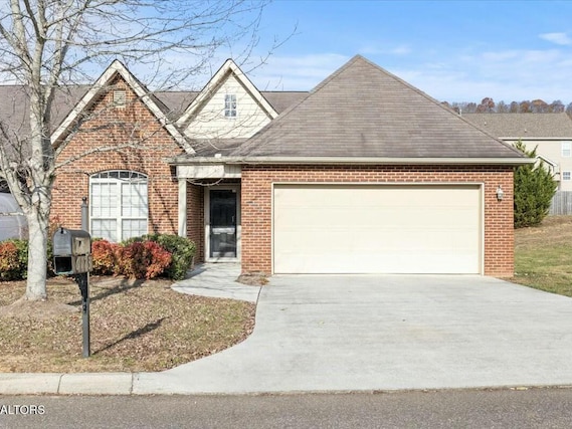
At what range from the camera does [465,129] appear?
1417cm

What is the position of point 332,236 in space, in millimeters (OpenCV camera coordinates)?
(1120, 536, 13524)

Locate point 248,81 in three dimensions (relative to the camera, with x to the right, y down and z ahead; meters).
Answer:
(-1.16, -4.12, 17.28)

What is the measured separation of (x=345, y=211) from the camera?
13.5m

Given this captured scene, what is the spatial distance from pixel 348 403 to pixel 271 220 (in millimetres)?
8422

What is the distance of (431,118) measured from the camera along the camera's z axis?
572 inches

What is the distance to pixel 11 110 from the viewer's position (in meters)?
16.1

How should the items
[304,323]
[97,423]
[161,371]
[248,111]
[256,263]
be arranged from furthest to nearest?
[248,111] > [256,263] > [304,323] > [161,371] > [97,423]

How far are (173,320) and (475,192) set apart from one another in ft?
27.9

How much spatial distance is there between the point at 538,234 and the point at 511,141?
23.7m

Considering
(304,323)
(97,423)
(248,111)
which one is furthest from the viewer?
(248,111)

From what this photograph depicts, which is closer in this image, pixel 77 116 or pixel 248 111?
pixel 77 116

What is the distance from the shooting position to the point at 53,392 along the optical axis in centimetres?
521

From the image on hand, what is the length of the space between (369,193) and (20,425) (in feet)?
33.5

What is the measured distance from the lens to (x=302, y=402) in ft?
16.8

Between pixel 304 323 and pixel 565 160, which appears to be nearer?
pixel 304 323

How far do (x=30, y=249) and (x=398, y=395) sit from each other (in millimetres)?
6109

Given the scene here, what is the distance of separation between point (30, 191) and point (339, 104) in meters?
8.48

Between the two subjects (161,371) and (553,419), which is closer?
(553,419)

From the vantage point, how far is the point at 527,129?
50357 millimetres

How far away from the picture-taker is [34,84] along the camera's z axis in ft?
26.6

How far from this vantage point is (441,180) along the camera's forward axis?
44.0 feet

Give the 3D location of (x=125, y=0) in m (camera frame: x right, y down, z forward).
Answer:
(-2.35, -3.14, 8.11)
